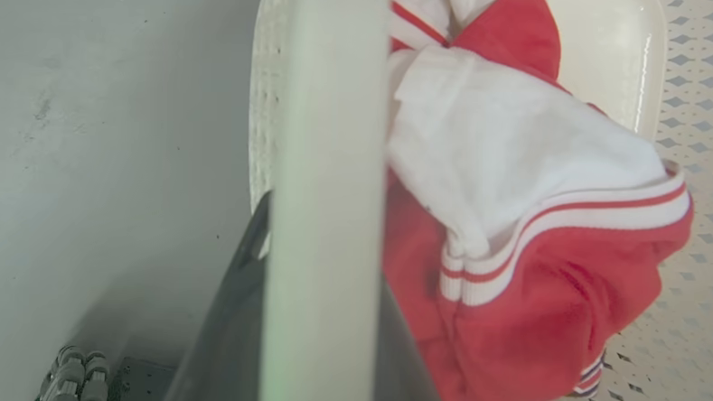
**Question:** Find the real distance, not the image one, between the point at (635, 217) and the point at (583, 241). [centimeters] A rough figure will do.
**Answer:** 2 cm

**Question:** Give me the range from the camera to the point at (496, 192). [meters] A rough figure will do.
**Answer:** 0.15 m

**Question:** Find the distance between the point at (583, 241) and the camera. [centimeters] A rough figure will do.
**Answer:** 16 cm

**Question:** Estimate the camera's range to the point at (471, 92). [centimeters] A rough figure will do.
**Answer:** 15 cm

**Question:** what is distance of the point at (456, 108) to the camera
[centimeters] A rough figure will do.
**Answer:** 15 cm

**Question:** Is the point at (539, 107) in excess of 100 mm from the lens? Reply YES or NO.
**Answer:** YES

